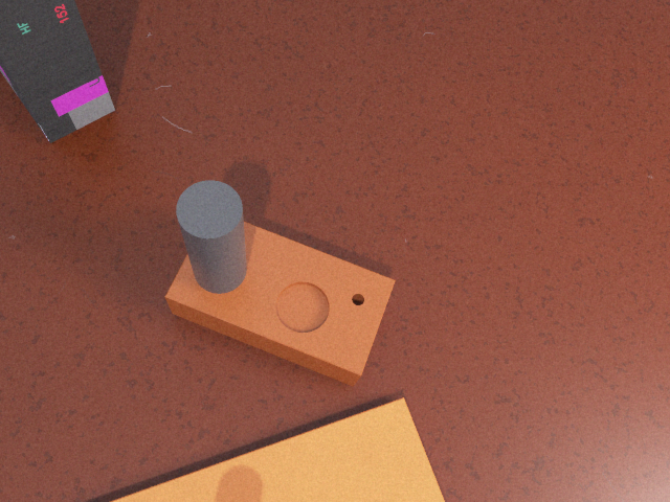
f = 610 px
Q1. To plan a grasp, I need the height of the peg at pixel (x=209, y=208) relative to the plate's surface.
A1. 0.064 metres

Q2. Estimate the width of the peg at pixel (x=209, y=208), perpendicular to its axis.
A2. 0.026 metres

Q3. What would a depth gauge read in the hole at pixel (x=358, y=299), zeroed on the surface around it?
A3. 0.011 metres

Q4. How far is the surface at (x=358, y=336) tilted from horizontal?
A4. 0°

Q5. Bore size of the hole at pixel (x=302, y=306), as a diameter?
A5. 0.026 metres

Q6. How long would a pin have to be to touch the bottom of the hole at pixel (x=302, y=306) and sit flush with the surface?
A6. 0.003 metres

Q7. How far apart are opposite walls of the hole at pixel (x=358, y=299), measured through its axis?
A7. 0.006 metres

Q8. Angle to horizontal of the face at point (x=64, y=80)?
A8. 90°

